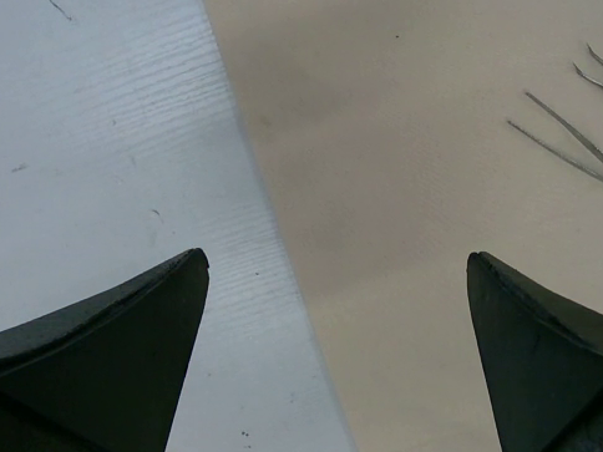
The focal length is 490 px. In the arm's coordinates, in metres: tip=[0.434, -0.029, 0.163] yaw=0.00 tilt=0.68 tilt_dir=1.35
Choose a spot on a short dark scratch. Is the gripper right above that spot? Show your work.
Short dark scratch: at (57, 6)
Where the gripper would land: (306, 179)
Offset right in the image ≈ -0.125 m
Offset up in the image ≈ 0.093 m
Image right, in the arm's axes = (cos(yaw), sin(yaw)) = (cos(0.00), sin(0.00)) = (1.000, 0.000)
Image up, in the arm's axes = (-sin(yaw), cos(yaw)) = (0.000, 1.000)
Move = offset right × image right + offset up × image up = -0.125 × (1.000, 0.000) + 0.093 × (0.000, 1.000) = (-0.125, 0.093) m
New position = tip + move = (0.434, -0.029) + (-0.125, 0.093) = (0.309, 0.064) m
Distance to move = √((-0.125)² + 0.093²) = 0.156 m
Lined up (within 0.02 m)? 0.156 ≥ 0.02, so no
